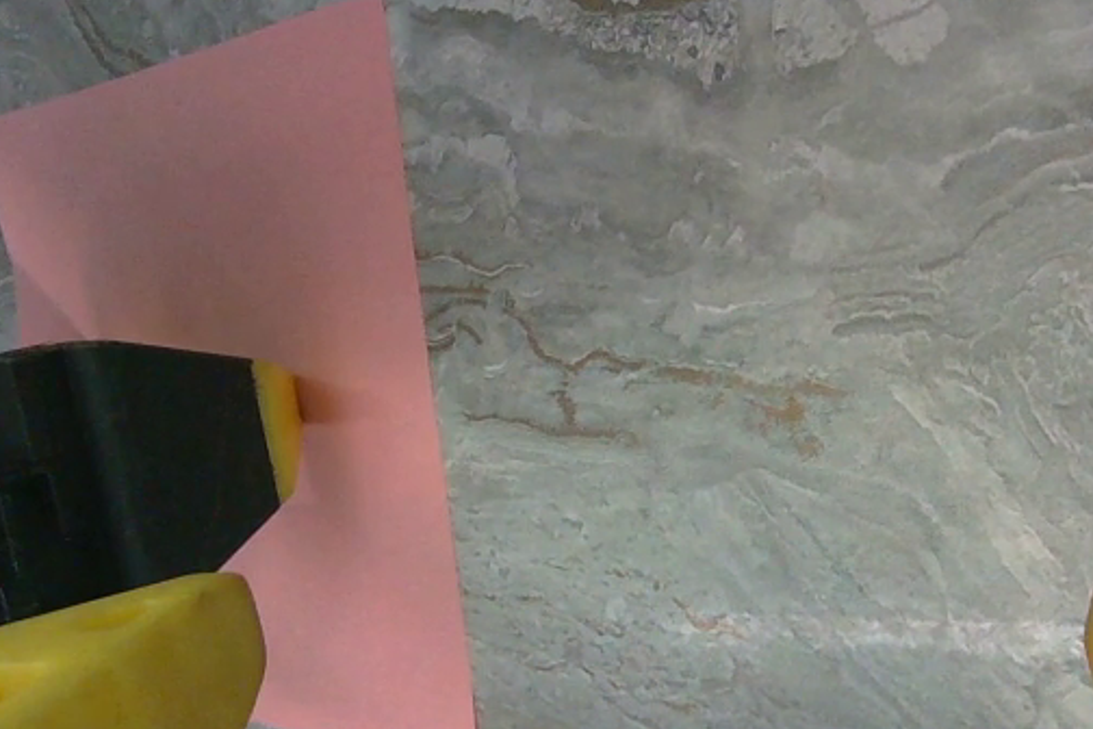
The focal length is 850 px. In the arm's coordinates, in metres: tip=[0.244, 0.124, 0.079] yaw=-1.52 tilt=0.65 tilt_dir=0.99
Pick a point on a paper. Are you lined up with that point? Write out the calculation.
Paper: pixel (209, 200)
Where the gripper would land if lowered straight down: (871, 461)
Gap right in the picture ≈ -0.192 m
Gap up in the picture ≈ 0.052 m
Picture right, in the arm's axes = (cos(yaw), sin(yaw)) = (cos(-1.52), sin(-1.52)) = (0.051, -0.999)
Picture up, in the arm's axes = (-sin(yaw), cos(yaw)) = (0.999, 0.051)
Move = gap right × picture right + gap up × picture up = -0.192 × (0.051, -0.999) + 0.052 × (0.999, 0.051) = (0.042, 0.194) m
New position = tip + move = (0.244, 0.124) + (0.042, 0.194) = (0.286, 0.318) m
Length of the move = √(0.042² + 0.194²) = 0.198 m
Lined up (within 0.02 m)? 0.198 ≥ 0.02, so no
